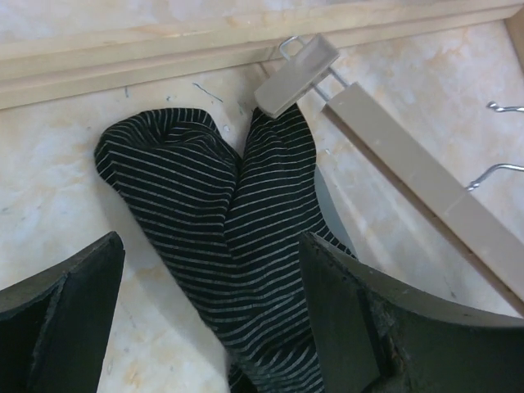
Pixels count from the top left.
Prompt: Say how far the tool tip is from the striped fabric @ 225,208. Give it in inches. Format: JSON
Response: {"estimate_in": 2.0}

